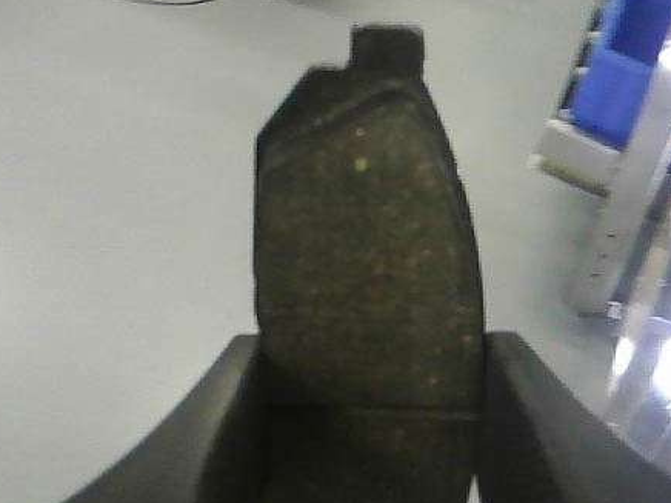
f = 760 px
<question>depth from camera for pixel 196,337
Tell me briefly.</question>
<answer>It's 1.37 m away.</answer>
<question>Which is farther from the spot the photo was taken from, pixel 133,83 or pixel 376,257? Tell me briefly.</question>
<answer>The more distant is pixel 133,83.</answer>
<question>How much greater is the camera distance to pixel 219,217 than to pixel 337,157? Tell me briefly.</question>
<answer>1.47 m farther.</answer>
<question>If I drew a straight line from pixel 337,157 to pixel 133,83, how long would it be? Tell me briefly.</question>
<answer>The distance is about 1.88 m.</answer>
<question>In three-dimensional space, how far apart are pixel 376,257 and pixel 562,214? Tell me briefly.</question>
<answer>I'd say 1.62 m.</answer>
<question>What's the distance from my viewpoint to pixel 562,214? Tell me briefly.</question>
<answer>The depth is 1.65 m.</answer>
